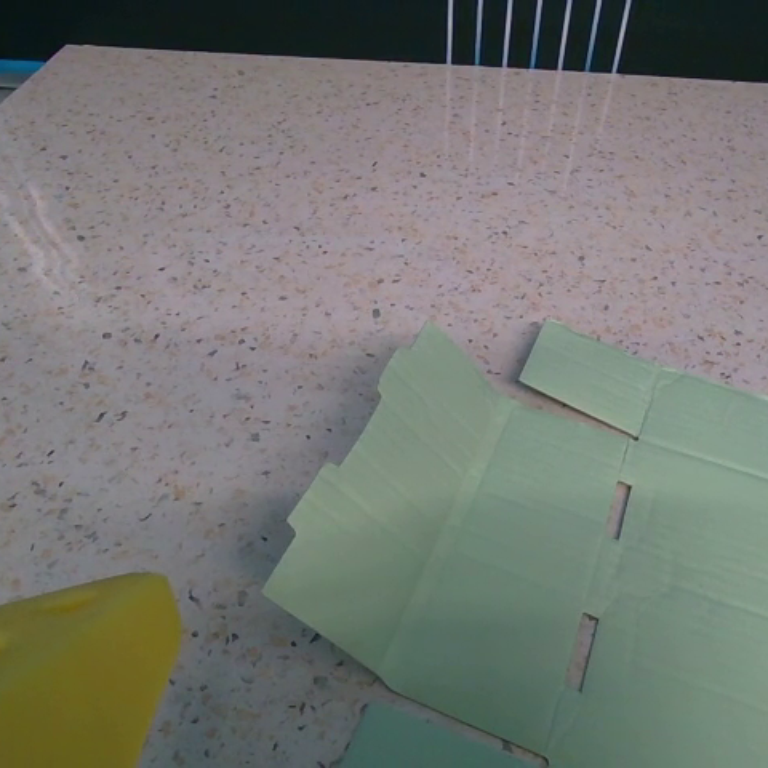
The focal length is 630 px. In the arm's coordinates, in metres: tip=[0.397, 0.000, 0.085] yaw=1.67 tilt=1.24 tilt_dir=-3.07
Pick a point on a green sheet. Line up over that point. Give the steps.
Green sheet: at (636, 544)
Where the gripper would land: (461, 741)
Error right in the picture ≈ 0.051 m
Error up in the picture ≈ 0.053 m
Picture right, in the arm's axes = (cos(yaw), sin(yaw)) = (cos(1.67), sin(1.67)) = (-0.099, 0.995)
Picture up, in the arm's axes = (-sin(yaw), cos(yaw)) = (-0.995, -0.099)
Move = error right · picture right + error up · picture up = 0.051 · (-0.099, 0.995) + 0.053 · (-0.995, -0.099) = (-0.058, 0.045) m
New position = tip + move = (0.397, 0.000) + (-0.058, 0.045) = (0.339, 0.045) m
Length of the move = √((-0.058)² + 0.045²) = 0.073 m
Lined up already (within 0.02 m)? 0.073 ≥ 0.02, so no
